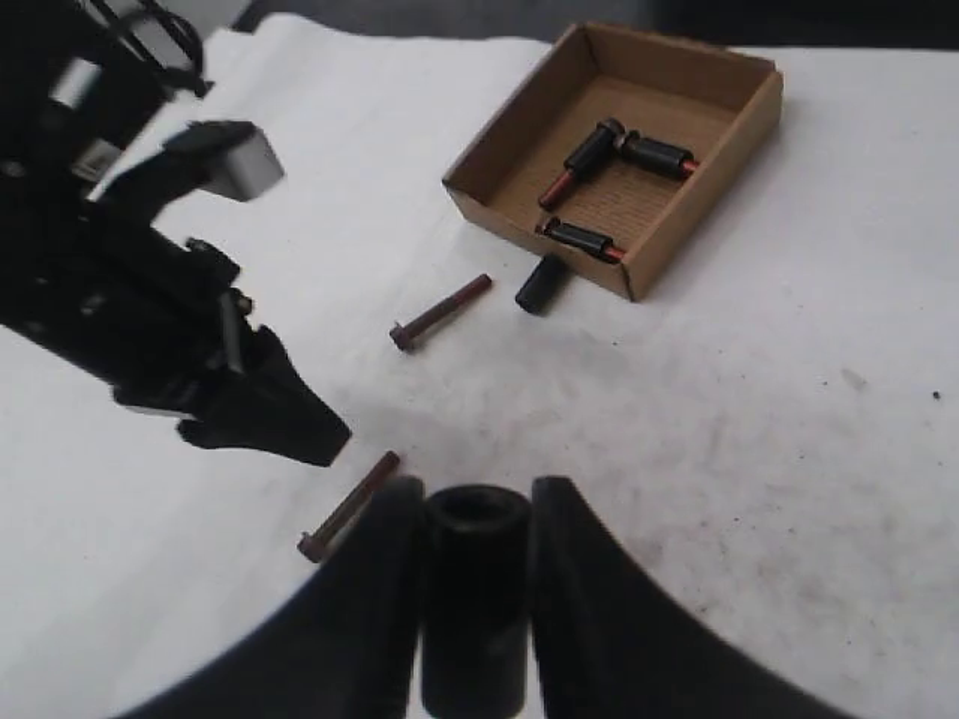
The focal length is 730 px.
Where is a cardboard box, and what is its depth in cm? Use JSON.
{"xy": [714, 180], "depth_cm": 42.4}
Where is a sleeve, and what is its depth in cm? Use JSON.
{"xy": [475, 598], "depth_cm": 10.5}
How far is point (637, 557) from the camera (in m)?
0.357
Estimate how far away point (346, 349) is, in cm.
49.3
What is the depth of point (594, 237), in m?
0.440
